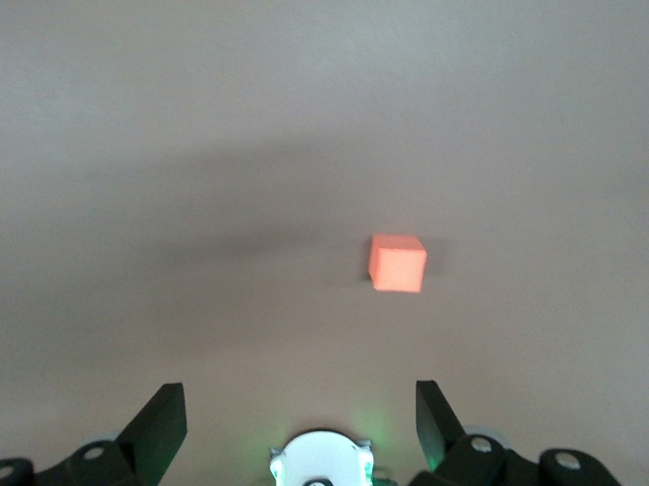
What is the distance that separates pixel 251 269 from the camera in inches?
22.97

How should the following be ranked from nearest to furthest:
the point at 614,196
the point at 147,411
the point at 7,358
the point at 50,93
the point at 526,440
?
the point at 147,411, the point at 50,93, the point at 614,196, the point at 7,358, the point at 526,440

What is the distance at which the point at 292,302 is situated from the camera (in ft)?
1.982

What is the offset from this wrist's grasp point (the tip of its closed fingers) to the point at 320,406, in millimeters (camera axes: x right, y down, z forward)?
(0, 223, 518)

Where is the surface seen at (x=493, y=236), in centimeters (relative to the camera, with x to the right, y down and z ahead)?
(24.1, -1.2, 56.6)

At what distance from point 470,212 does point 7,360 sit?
77.0cm

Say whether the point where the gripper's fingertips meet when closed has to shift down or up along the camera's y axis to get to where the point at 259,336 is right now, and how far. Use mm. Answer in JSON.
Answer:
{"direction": "down", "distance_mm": 88}

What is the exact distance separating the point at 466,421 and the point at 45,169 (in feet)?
2.545

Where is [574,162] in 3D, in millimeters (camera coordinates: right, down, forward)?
(334, -111, 526)

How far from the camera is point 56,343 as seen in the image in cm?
62.9

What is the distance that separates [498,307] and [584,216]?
17.9 cm

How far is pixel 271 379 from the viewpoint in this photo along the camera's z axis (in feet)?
2.159

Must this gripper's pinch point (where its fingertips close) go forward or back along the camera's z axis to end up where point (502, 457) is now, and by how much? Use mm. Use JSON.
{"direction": "back", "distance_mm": 65}

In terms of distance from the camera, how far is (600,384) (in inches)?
26.23

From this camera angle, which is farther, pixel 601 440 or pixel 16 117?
pixel 601 440

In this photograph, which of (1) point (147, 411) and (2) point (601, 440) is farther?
(2) point (601, 440)

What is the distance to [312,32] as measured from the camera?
1.534ft

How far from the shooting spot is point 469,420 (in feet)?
2.277

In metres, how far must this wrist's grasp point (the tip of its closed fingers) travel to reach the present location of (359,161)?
0.404

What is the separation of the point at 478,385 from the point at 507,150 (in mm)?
394

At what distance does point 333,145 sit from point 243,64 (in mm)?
148

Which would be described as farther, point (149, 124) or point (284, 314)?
point (284, 314)

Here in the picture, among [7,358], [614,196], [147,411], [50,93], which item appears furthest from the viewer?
[7,358]

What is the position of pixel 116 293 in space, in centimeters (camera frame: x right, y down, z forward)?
(-32.2, 7.4, 59.6)

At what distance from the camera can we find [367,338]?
63.0cm

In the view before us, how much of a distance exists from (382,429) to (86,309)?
1.762 feet

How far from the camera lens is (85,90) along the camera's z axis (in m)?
0.490
